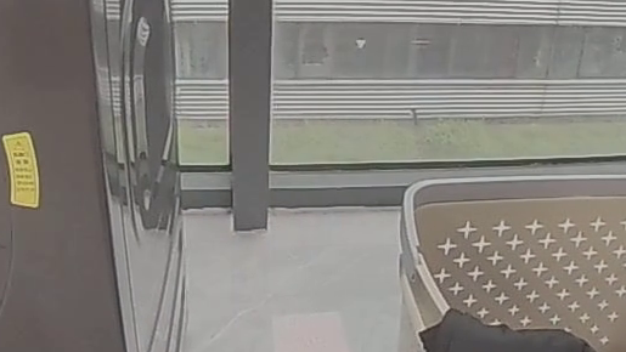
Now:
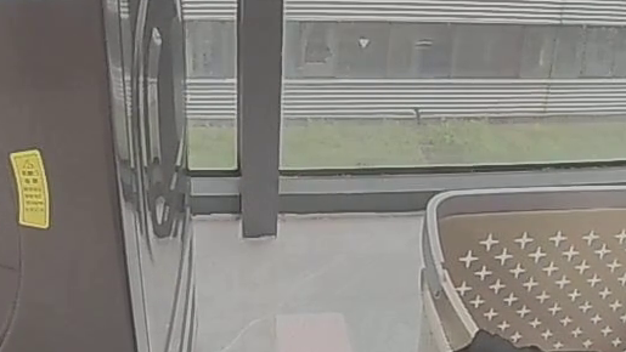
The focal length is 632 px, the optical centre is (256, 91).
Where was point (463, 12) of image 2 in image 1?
[450, 10]
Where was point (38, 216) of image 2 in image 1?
[28, 196]
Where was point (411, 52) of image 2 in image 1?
[399, 49]
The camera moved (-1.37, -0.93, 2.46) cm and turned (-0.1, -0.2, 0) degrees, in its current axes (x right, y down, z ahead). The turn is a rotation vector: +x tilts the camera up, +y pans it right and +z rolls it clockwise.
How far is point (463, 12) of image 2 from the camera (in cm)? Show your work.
Same point in image 1: (450, 10)
Lens distortion: too large to triangulate
Depth by eye ≈ 116.6 cm
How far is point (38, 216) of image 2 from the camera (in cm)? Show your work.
Same point in image 1: (28, 196)
Lens distortion: too large to triangulate
Depth by eye ≈ 37.9 cm
